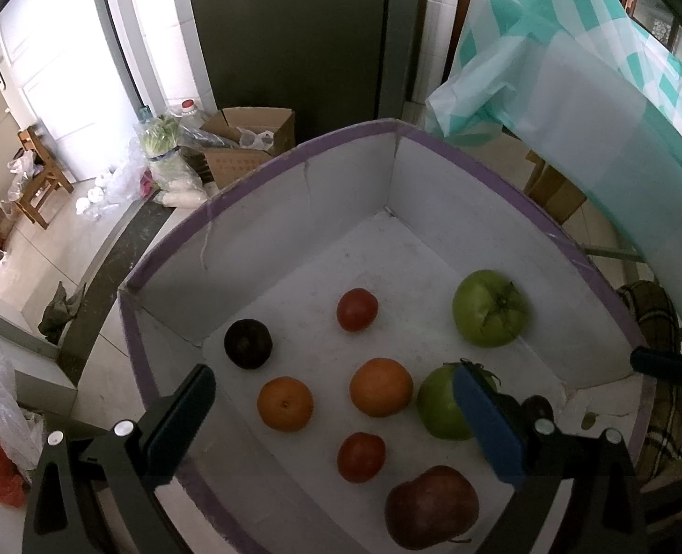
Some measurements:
Which one is farther, camera-wise: the point at column 257, row 118 or the point at column 463, row 257?
A) the point at column 463, row 257 B) the point at column 257, row 118
B
Taking the point at column 209, row 439 as the closer one, how much farther is the point at column 425, row 292?
A) 0.200 meters B) 0.045 meters C) 0.121 meters D) 0.074 meters
C
Which is farther out, the point at column 502, row 462 or the point at column 305, row 152?
A) the point at column 305, row 152 B) the point at column 502, row 462
A
Camera-to-point at column 582, row 327 range?
A) 0.091 meters B) 0.179 meters C) 0.351 meters D) 0.046 meters
B
How far are the point at column 502, row 462 and the point at column 305, row 152 from each other?
A) 0.410 meters B) 0.209 meters C) 0.807 meters
B
